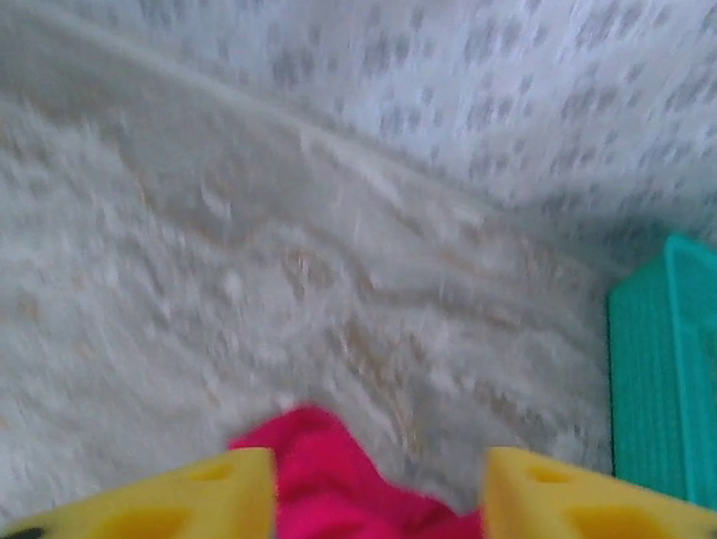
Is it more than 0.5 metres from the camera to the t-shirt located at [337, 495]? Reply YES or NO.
NO

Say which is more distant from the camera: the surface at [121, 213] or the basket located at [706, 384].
the basket located at [706, 384]

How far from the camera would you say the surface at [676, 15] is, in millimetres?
384 millimetres

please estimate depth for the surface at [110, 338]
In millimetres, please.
376 millimetres

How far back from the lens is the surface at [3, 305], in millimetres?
349 millimetres

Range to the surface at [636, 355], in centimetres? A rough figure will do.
60 centimetres

